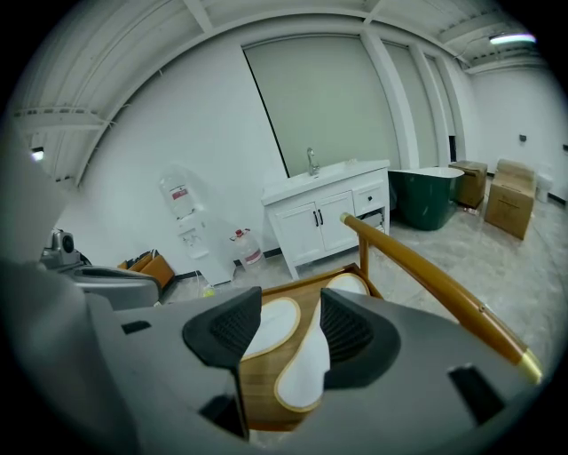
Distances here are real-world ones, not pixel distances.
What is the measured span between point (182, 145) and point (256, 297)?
173.2cm

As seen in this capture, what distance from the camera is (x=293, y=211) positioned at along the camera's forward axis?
3.050 ft

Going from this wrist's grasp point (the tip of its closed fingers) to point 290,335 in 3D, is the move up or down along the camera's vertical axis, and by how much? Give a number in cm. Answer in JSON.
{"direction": "down", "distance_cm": 15.7}

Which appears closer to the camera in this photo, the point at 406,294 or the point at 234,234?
the point at 406,294

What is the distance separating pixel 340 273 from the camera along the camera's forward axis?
0.316m

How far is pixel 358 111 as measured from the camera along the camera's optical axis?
114.4cm

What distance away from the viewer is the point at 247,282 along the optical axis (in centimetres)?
133.9

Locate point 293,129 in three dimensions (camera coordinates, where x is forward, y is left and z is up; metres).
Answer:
(1.208, -0.047, 0.984)

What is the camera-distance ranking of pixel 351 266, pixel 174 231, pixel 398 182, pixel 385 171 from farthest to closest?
pixel 174 231 → pixel 398 182 → pixel 385 171 → pixel 351 266

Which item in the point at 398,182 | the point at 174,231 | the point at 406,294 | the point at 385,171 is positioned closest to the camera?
the point at 406,294

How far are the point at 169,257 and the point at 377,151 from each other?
3.183m

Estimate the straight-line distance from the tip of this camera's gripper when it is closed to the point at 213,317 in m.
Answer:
0.066

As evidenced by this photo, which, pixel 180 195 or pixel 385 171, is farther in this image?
pixel 180 195

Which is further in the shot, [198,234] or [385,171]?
[198,234]

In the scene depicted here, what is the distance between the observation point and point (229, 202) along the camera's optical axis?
1.348 meters

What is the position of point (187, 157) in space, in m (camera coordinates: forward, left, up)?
(1.131, 1.073, 0.709)

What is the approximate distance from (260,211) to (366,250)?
1252 mm

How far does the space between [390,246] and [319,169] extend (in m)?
1.242

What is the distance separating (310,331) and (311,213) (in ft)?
2.613

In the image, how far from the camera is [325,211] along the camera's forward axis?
94.4 cm

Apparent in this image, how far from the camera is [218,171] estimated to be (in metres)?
1.220

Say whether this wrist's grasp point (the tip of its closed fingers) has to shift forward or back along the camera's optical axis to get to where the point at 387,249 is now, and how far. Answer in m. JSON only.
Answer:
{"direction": "forward", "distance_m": 0.067}

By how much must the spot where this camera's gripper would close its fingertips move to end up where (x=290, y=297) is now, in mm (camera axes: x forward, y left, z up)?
(197, -12, -126)

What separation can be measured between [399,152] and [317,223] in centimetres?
159.9

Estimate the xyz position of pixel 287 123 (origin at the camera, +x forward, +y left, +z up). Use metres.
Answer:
(1.183, 0.017, 1.034)

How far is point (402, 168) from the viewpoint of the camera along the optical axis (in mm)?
1394

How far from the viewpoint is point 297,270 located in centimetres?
127.7
